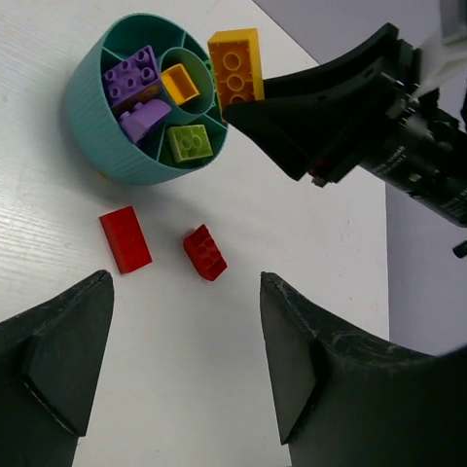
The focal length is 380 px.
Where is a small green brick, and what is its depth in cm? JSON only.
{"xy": [190, 145], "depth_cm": 36.1}
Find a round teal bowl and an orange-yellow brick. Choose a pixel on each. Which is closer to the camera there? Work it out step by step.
Round teal bowl: at (144, 164), depth ≈ 34.0 cm
Orange-yellow brick: at (233, 49), depth ≈ 26.7 cm
Depths: 26.7 < 34.0
Closer: orange-yellow brick
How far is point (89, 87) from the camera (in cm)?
32.2
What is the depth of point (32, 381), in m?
0.079
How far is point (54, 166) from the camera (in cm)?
36.9
